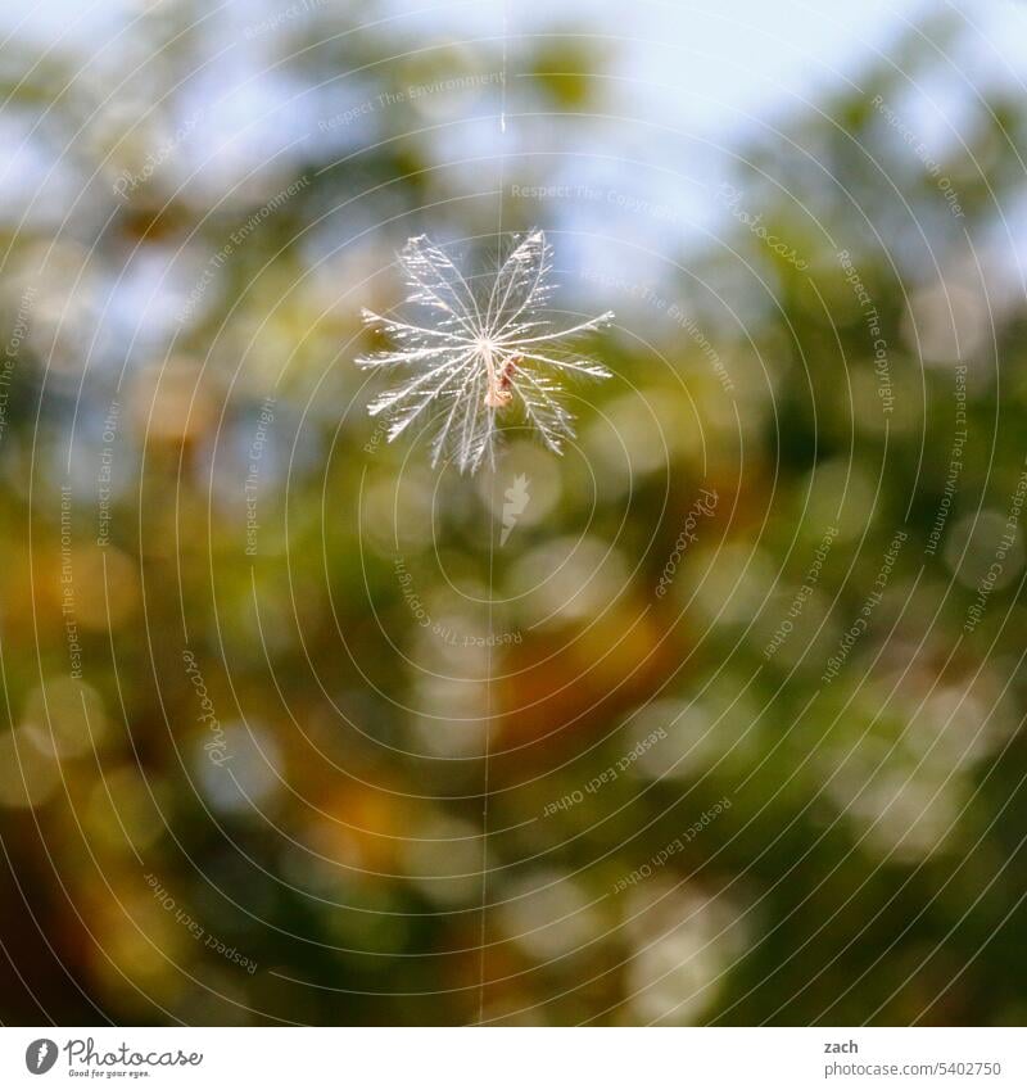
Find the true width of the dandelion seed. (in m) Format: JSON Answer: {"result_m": 0.024}
